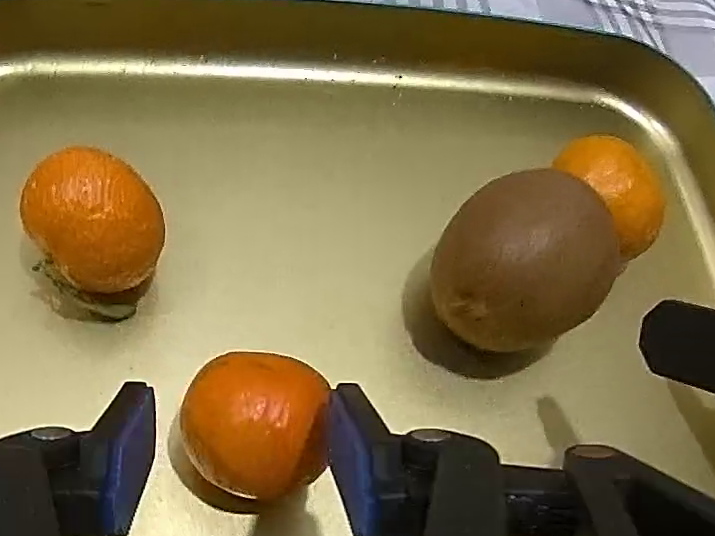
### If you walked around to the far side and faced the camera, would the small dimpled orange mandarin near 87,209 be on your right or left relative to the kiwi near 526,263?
right

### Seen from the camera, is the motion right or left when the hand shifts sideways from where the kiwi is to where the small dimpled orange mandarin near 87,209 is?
left

